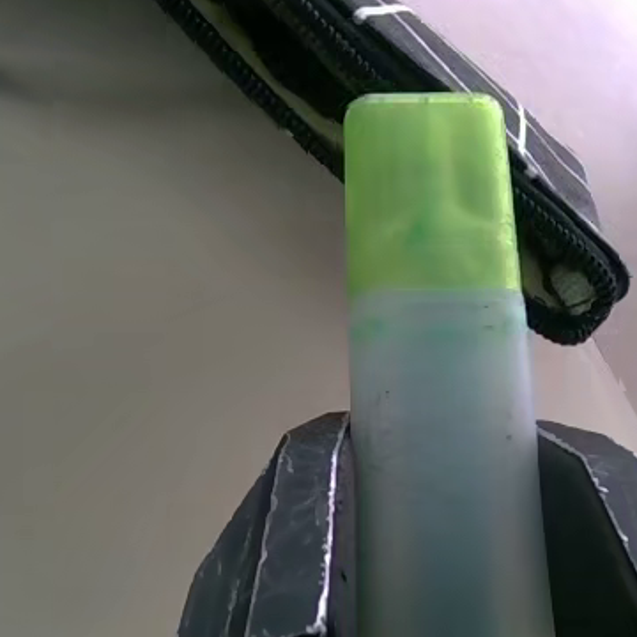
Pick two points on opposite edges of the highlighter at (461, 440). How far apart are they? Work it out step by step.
Actual size ~ 2.2 cm
Edge pixels: (353, 443), (535, 439)
Size in pixels = sqrt((535 - 353)**2 + (443 - 439)**2) = 182 px
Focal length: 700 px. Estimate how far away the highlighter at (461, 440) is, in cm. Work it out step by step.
Depth = focal length * actual size / size in pixels = 700 * 2.2 / 182 = 8.5 cm
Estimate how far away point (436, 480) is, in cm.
8.1
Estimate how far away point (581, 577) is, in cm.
7.2
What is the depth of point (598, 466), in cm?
7.5
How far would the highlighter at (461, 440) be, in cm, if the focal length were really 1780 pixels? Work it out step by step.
Depth = focal length * actual size / size in pixels = 1780 * 2.2 / 182 = 21.5 cm
